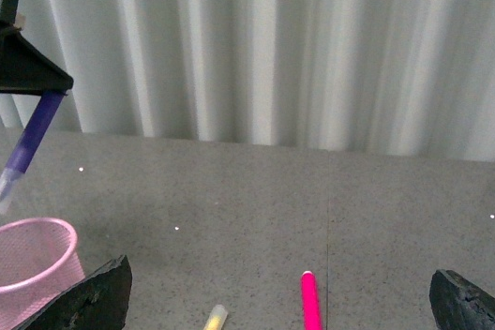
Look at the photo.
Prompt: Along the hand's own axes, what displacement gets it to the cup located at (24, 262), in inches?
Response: 8 inches to the left, then 6 inches down, then 7 inches forward

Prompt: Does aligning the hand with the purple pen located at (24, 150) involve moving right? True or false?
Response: false

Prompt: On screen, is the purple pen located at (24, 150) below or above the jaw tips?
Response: above

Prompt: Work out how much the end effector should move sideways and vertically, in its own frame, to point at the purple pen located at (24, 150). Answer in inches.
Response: 8 inches to the left, then 2 inches down

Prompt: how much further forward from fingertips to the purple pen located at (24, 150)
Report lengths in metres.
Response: about 0.20 metres

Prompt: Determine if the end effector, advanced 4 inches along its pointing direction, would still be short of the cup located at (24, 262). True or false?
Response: true

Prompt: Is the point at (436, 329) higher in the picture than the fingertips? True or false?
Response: false

